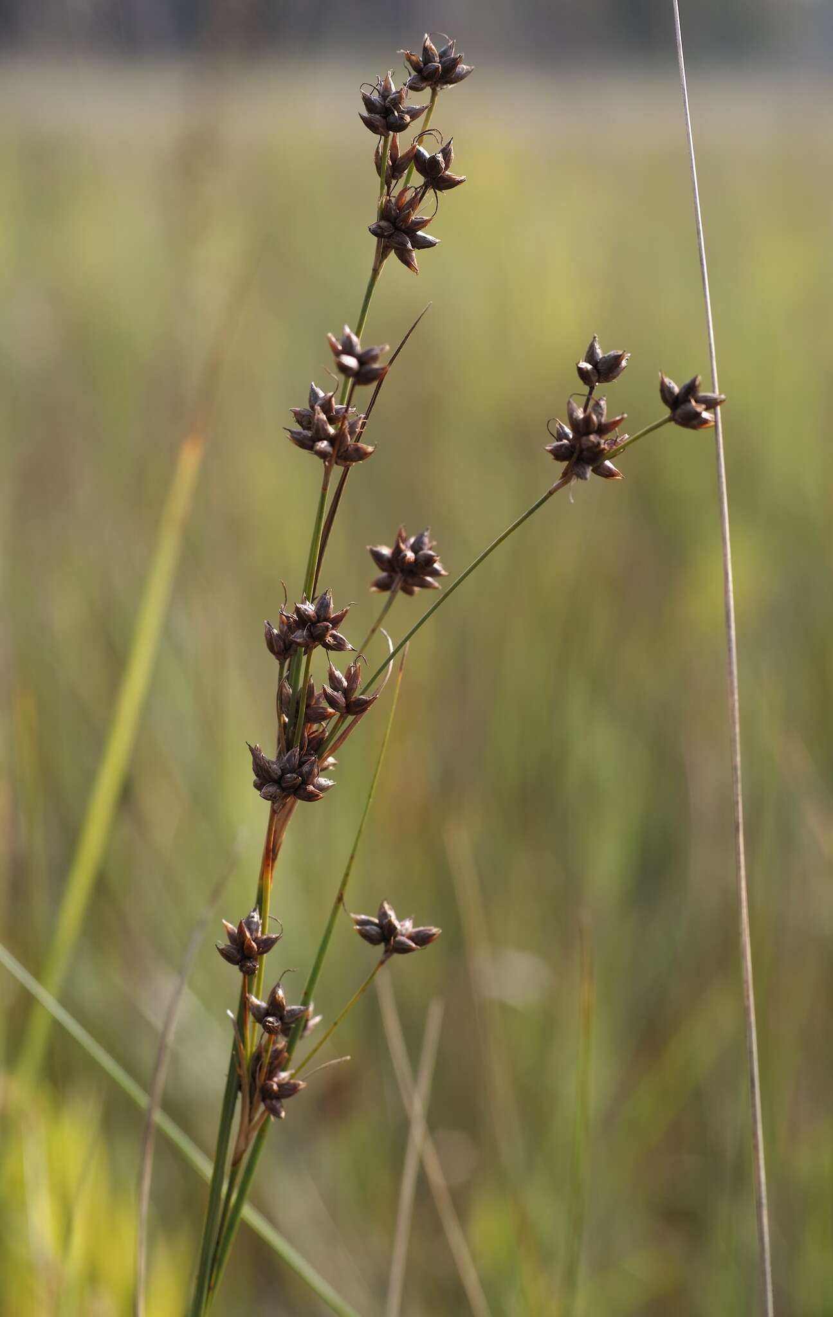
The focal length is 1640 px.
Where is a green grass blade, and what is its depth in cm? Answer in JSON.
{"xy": [128, 692], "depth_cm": 29.0}
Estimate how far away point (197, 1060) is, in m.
0.383
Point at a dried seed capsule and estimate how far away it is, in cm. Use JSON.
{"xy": [393, 931], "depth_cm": 18.2}
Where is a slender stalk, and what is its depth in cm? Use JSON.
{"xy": [737, 747], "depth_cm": 18.6}
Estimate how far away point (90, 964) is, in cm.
39.9
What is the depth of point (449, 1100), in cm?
39.7
